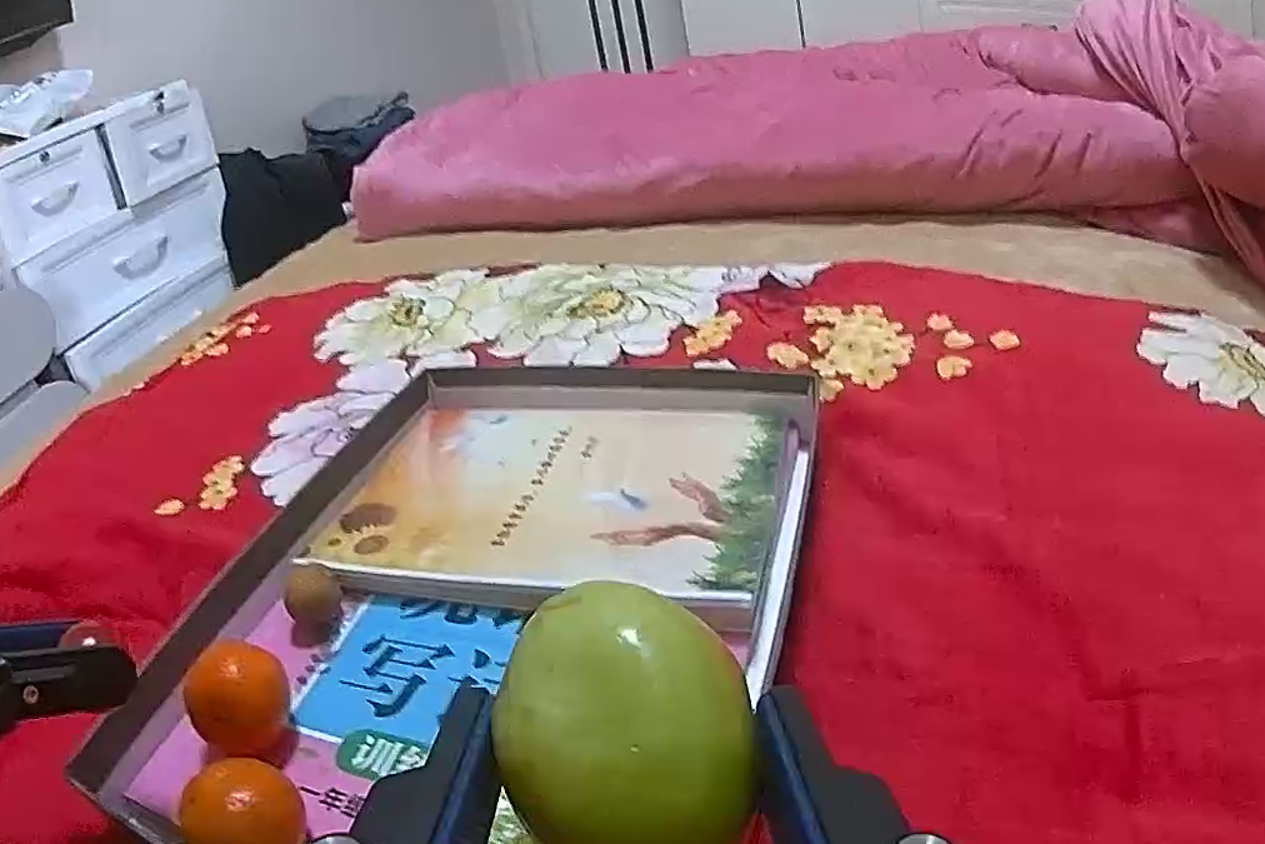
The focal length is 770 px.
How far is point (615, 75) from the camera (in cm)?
86.2
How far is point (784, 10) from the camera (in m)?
2.119
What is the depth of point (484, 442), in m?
0.388
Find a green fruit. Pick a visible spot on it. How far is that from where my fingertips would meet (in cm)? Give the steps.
Where the fingertips would meet: at (639, 720), depth ~ 12.9 cm
Green fruit: at (629, 733), depth ~ 9.4 cm
Forward = object depth - fingertip depth = 9.4 - 12.9 = -3.5 cm
Right of the fingertips ~ -0.2 cm
Down from the fingertips ~ -0.8 cm
Total distance = sqrt(forward**2 + right**2 + down**2) = sqrt((-3.5)**2 + (-0.2)**2 + (-0.8)**2) = 3.6 cm
